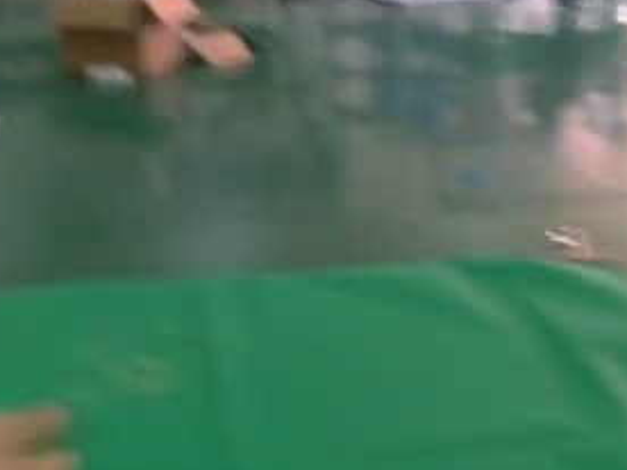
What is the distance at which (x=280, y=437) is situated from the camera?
1.952 feet

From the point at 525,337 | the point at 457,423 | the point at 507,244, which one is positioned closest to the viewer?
the point at 457,423

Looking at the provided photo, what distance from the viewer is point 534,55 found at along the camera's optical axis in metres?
5.093

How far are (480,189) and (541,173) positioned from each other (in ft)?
0.986

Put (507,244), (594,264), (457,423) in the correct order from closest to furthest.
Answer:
(457,423)
(594,264)
(507,244)

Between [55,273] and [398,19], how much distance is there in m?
3.738

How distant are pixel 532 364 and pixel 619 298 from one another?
0.142 metres

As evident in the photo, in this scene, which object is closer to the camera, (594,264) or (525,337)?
(525,337)

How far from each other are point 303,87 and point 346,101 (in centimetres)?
30.2

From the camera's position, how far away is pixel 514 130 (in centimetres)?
389.0

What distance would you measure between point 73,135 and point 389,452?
134.55 inches

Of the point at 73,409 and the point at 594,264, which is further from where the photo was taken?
the point at 594,264

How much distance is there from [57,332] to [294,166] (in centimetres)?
279.7

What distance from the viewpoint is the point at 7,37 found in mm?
5369

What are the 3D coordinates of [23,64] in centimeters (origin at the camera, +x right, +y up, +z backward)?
(-159.4, 93.7, -478.5)

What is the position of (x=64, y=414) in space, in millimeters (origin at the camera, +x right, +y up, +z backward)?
(-170, -122, -601)

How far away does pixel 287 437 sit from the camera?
59.5cm

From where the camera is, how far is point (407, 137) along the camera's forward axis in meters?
3.816

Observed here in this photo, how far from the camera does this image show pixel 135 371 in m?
0.665

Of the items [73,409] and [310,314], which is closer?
[73,409]

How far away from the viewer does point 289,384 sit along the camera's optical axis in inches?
25.69

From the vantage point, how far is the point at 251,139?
377.3cm

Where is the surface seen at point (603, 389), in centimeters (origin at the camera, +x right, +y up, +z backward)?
(20.6, -11.0, -65.1)
